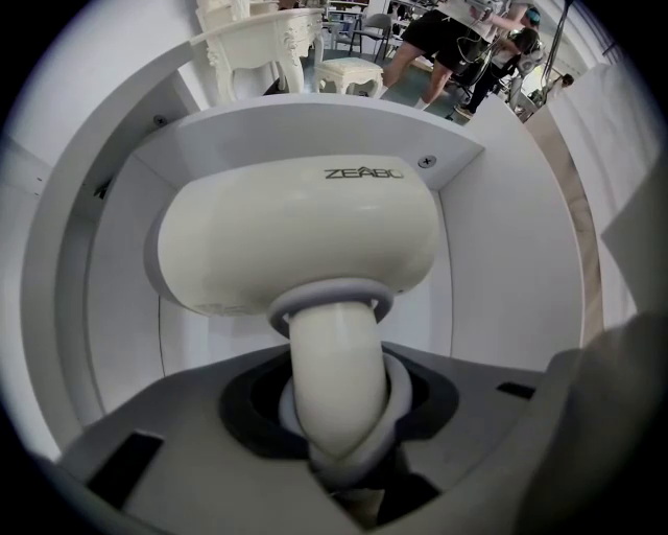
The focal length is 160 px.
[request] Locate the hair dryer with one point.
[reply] [297, 246]
